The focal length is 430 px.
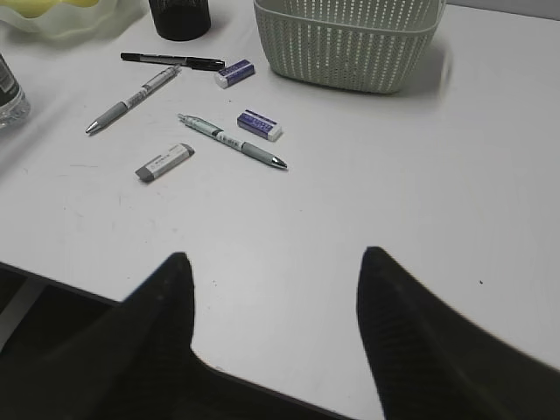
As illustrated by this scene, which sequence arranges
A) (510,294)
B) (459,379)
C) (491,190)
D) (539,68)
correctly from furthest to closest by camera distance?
(539,68) → (491,190) → (510,294) → (459,379)

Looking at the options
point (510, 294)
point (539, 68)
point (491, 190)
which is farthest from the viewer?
point (539, 68)

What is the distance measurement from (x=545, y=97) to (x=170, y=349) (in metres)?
0.54

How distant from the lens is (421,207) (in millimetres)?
409

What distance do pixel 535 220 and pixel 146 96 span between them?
43.8 centimetres

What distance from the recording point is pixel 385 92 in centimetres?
50.6

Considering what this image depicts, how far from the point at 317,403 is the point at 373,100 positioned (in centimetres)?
33.7

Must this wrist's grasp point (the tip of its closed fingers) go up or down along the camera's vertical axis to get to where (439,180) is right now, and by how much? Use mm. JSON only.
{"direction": "up", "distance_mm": 39}

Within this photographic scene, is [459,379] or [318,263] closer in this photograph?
[459,379]

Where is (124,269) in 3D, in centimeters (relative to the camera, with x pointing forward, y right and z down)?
(37.8, -13.7, 6.7)

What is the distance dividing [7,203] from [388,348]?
44.3 cm

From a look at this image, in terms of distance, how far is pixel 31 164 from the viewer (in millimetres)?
457

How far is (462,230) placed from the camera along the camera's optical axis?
392mm

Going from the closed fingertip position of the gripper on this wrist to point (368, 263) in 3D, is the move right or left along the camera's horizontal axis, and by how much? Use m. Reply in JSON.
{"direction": "right", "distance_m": 0.023}

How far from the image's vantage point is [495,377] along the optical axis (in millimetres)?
64

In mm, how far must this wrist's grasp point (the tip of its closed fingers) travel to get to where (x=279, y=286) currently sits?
248

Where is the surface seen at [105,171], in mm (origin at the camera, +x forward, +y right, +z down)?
(448, -183, -24)

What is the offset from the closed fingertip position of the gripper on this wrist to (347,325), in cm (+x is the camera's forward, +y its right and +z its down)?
(22.0, 5.4, 7.9)

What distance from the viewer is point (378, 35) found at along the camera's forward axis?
1.439 feet

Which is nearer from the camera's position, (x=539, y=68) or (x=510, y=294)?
(x=510, y=294)

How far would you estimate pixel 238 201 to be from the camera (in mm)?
420

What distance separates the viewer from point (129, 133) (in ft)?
1.58

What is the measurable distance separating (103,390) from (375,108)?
1.553ft

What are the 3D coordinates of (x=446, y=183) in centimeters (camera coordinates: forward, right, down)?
(42.6, 16.3, -1.0)

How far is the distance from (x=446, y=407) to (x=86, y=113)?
0.52m

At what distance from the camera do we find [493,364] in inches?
2.69

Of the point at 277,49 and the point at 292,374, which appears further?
the point at 277,49
